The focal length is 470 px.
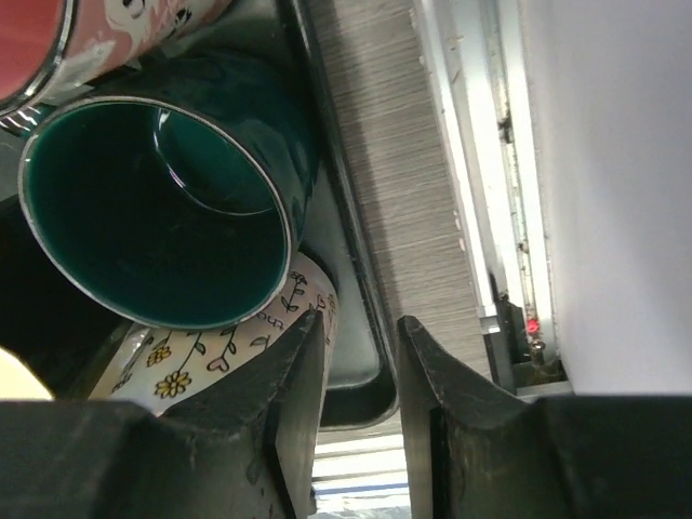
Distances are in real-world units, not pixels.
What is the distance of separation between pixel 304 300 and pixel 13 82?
0.475 feet

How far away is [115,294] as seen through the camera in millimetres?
178

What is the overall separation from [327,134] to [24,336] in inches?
5.55

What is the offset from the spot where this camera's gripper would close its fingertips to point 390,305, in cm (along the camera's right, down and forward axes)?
(2.2, 0.7, 12.3)

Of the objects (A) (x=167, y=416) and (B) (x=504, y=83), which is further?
(B) (x=504, y=83)

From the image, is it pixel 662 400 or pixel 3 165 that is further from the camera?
pixel 3 165

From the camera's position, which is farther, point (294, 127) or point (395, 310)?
point (395, 310)

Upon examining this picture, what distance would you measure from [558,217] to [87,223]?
0.228m

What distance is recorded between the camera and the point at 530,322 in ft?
1.073

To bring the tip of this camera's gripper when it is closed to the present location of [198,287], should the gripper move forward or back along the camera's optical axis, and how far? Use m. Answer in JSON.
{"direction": "forward", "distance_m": 0.047}

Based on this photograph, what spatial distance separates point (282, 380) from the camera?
9.0cm

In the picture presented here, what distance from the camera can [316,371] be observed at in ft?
0.399

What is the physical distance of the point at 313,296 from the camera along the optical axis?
9.08 inches

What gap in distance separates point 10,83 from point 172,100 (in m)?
0.040

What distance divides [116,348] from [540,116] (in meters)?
0.235

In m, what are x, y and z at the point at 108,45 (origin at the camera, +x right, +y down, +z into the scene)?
(-0.055, -0.049, 0.110)

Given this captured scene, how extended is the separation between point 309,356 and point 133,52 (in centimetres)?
9.2

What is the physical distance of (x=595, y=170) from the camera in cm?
18.2

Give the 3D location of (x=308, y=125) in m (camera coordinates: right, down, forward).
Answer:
(-0.016, -0.058, 0.205)

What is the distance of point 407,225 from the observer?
0.241 metres

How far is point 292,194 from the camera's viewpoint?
0.517 feet

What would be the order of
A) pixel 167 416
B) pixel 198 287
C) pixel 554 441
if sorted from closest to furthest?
1. pixel 554 441
2. pixel 167 416
3. pixel 198 287

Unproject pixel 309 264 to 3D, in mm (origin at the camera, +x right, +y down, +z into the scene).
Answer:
(-19, 3, 246)

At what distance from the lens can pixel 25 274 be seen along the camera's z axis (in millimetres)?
185

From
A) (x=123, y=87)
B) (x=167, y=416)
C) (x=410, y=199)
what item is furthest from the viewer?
(x=410, y=199)

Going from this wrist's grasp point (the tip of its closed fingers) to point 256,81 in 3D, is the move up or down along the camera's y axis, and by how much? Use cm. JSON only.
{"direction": "up", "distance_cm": 8.7}

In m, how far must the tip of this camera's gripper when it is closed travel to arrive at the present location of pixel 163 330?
0.092
